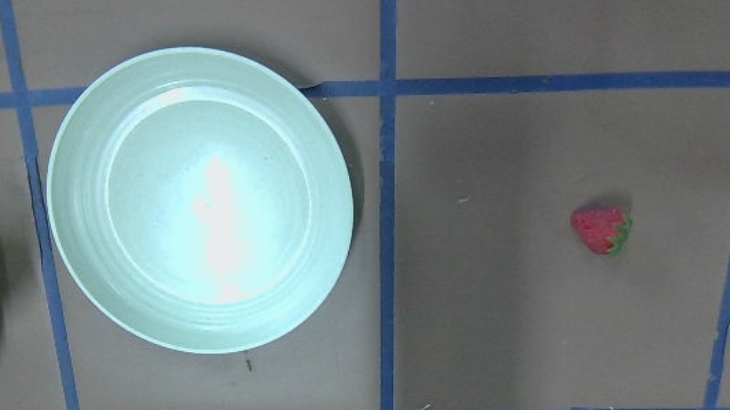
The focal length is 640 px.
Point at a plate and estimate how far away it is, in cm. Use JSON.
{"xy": [201, 194], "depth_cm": 42.7}
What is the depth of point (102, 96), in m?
0.394
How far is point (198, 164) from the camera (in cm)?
42.1
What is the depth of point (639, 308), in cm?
45.3
